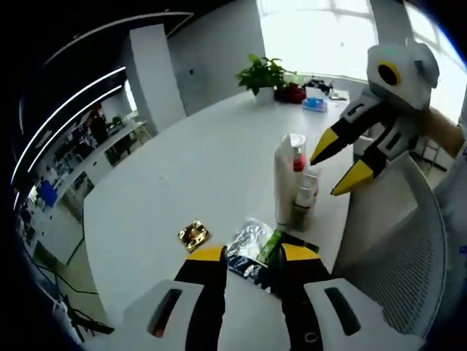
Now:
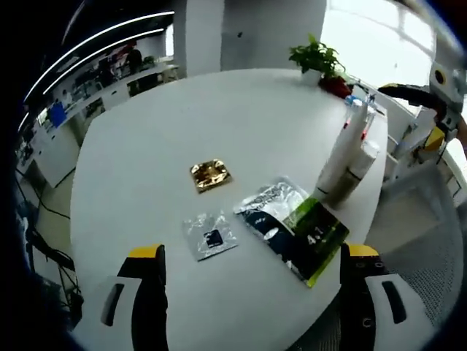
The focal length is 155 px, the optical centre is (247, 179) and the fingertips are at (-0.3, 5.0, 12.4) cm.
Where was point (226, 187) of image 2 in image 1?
[208, 243]
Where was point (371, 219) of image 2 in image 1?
[342, 229]
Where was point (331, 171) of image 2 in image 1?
[279, 208]
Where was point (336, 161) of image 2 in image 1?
[279, 199]
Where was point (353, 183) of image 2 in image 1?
[304, 211]
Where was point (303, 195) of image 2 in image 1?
[269, 231]
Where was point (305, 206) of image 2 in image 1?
[272, 240]
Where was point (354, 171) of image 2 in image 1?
[299, 202]
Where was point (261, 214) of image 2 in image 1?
[238, 258]
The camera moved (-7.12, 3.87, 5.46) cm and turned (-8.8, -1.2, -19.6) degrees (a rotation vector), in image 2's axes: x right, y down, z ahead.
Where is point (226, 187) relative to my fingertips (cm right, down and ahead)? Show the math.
In image 1: (208, 243)
Lens distortion: too large to triangulate
Estimated depth ≈ 25.2 cm
Right of the camera = (x - centre x) · depth / focal length = (226 - 247) · 25.2 / 155 = -3.4 cm
Down from the camera = (y - centre y) · depth / focal length = (187 - 179) · 25.2 / 155 = 1.3 cm
From the fingertips = (right, down, depth) - fingertips = (-3.4, 1.3, 25.2) - (-0.3, 5.0, 12.4) = (-3.1, -3.7, 12.8) cm
Between the fingers? no
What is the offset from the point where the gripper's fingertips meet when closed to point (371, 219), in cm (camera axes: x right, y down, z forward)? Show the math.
In image 1: (342, 229)
Lens distortion: too large to triangulate
Estimated depth ≈ 21.8 cm
Right of the camera ≈ 23.5 cm
Down from the camera ≈ 7.6 cm
From the fingertips = (right, down, depth) - fingertips = (23.5, 7.6, 21.8) - (-0.3, 5.0, 12.4) = (23.8, 2.6, 9.4) cm
Between the fingers? no
